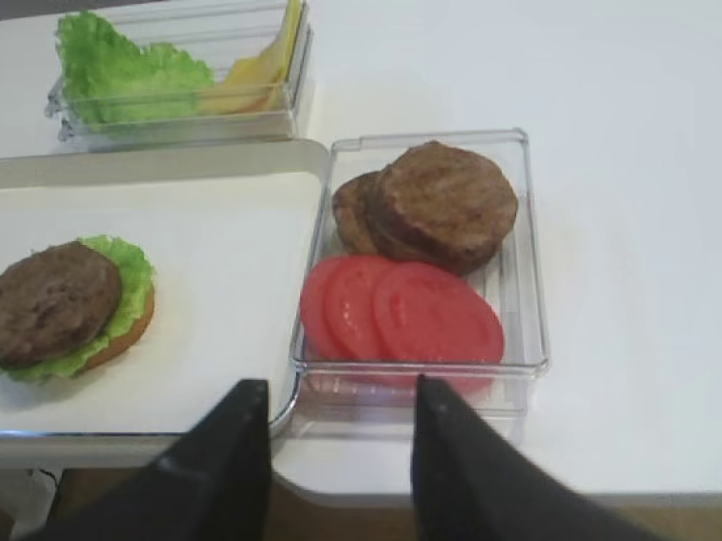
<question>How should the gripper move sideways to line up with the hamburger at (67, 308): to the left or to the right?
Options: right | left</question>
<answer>left</answer>
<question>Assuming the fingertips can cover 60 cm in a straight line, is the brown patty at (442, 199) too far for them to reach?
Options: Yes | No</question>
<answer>No</answer>
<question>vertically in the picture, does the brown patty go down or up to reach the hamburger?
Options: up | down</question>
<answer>down</answer>
